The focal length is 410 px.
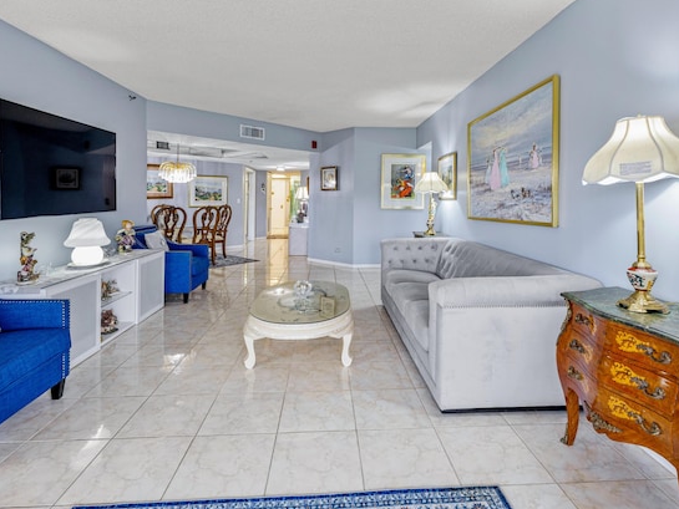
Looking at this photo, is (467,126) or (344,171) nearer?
(467,126)

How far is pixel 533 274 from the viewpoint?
2778 millimetres

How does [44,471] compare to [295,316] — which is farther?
[295,316]

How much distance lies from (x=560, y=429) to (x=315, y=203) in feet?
22.7

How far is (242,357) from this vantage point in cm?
336

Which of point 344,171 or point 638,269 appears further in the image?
point 344,171

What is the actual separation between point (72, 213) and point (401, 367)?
3.36m

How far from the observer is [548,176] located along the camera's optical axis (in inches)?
121

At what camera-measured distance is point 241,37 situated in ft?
11.7

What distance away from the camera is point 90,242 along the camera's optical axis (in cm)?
357

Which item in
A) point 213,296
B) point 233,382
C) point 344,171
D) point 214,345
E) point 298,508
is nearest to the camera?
point 298,508

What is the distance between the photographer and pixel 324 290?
3.88 m

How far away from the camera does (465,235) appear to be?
4946mm

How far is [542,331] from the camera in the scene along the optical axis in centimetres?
230

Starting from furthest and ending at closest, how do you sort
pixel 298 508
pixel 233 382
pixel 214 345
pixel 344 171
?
pixel 344 171
pixel 214 345
pixel 233 382
pixel 298 508

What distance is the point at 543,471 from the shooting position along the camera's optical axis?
74.1 inches

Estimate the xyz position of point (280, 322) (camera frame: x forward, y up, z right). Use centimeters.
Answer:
(294, -49, -41)

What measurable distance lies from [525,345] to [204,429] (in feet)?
6.05

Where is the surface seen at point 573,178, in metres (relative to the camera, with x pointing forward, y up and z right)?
(2.79, 0.52, 1.62)

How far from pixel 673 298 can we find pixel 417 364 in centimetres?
156

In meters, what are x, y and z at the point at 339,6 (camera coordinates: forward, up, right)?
(2.95, 1.77, 0.00)

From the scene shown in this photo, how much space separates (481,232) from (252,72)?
3.04 metres

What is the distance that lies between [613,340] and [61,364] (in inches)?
117
